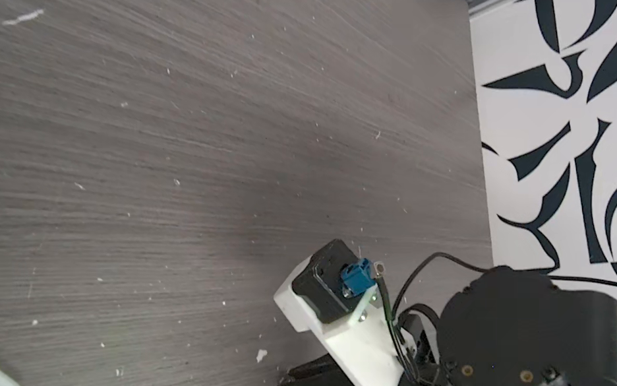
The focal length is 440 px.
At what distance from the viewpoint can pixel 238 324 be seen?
1.028ft

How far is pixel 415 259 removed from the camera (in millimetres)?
523

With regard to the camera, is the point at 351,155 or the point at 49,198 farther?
the point at 351,155

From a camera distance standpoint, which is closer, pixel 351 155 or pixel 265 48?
pixel 265 48

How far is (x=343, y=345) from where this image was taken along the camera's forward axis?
0.24m

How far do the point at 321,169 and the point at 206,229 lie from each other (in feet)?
0.47

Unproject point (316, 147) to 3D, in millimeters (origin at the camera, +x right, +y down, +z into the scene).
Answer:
(9, -38, 416)

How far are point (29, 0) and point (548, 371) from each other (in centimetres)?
29.9

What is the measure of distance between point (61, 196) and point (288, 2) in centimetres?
26.8

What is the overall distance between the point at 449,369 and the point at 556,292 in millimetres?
51

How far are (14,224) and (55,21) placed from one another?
0.11m

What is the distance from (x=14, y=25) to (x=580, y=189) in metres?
0.75

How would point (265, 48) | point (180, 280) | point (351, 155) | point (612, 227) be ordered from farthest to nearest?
1. point (612, 227)
2. point (351, 155)
3. point (265, 48)
4. point (180, 280)

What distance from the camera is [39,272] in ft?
0.75

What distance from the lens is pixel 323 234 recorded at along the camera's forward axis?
40.2 centimetres

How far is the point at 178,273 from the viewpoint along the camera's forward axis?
28.6 centimetres

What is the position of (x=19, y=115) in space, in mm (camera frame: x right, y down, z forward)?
(-148, -36, 236)

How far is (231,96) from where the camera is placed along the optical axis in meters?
0.35

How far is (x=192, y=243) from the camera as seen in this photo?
0.30 m

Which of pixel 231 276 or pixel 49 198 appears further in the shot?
pixel 231 276

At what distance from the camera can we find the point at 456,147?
670 mm

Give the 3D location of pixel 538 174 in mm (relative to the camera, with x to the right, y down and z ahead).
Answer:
(395, -28, 749)

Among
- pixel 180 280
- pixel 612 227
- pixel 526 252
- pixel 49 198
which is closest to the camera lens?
pixel 49 198
